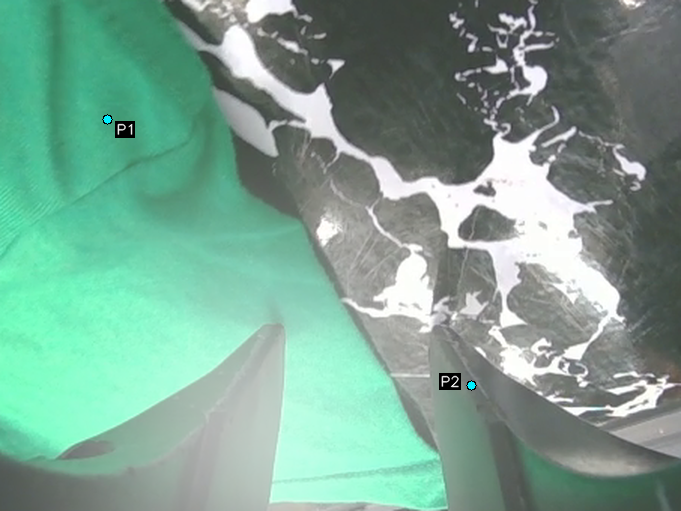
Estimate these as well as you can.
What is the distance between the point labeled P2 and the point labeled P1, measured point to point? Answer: About 8.0 centimeters
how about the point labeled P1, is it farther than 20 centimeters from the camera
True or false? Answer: False
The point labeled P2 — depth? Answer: About 10.2 centimeters
